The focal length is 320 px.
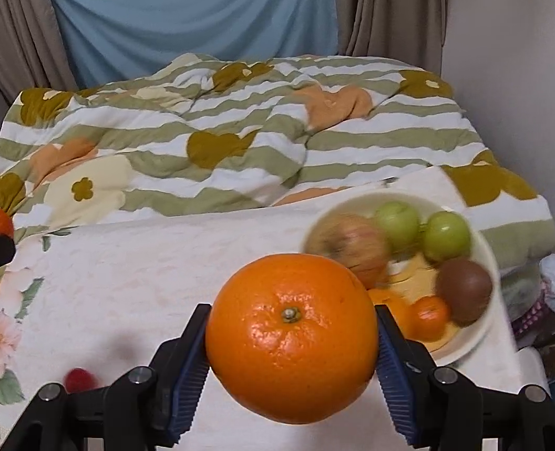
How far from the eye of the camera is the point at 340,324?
0.087 metres

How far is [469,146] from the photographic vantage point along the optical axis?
0.683 m

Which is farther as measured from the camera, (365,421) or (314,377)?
(365,421)

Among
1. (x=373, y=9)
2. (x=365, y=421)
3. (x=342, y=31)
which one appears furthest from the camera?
(x=342, y=31)

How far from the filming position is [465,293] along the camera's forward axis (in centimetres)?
23.4

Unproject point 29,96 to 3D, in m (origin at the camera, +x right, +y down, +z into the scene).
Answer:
(-0.927, -0.482, 0.866)

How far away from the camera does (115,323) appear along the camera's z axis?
30.4cm

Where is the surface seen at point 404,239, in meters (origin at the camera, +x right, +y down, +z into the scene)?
(0.122, 0.013, 0.292)

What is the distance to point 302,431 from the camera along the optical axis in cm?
22.3

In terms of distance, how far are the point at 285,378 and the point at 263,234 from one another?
11.24 inches

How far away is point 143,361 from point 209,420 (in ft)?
0.290

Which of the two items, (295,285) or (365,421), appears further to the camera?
(365,421)

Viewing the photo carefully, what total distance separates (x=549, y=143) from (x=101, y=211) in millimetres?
1148

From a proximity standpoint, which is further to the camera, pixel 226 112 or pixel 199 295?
pixel 226 112

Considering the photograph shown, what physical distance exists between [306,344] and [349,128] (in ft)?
2.646

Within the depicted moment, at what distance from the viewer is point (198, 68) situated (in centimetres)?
109.3

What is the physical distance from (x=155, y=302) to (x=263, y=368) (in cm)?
27.0

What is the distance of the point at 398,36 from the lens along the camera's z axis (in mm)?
1169

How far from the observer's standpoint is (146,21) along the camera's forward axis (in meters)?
1.191

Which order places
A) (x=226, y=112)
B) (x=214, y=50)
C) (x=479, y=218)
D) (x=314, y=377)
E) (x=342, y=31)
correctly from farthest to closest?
(x=214, y=50) → (x=342, y=31) → (x=226, y=112) → (x=479, y=218) → (x=314, y=377)

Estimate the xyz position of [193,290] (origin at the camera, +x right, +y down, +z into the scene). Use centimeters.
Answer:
(-8.7, 6.7, 32.4)

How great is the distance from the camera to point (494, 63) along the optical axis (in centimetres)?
76.3

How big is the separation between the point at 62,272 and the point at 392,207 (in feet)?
1.342
